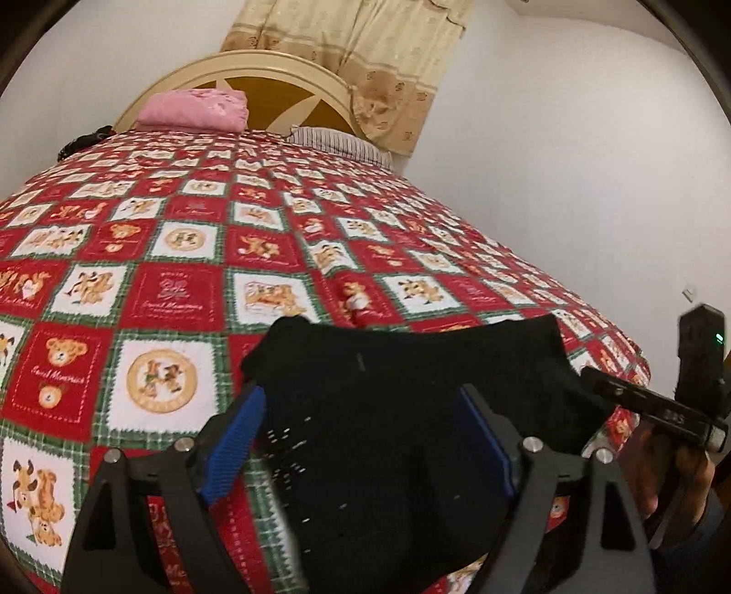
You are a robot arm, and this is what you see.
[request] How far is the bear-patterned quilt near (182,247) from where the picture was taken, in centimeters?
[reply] The bear-patterned quilt near (182,247) sits about 25.0 cm away.
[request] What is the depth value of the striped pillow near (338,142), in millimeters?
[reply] Its depth is about 1239 mm.
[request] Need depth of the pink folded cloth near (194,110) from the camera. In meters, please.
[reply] Somewhere near 0.831 m.
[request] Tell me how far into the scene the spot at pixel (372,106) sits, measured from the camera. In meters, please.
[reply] Close to 1.380 m.
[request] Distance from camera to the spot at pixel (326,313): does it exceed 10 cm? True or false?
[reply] true
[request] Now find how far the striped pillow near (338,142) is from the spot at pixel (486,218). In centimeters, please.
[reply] Looks like 102.2 cm.
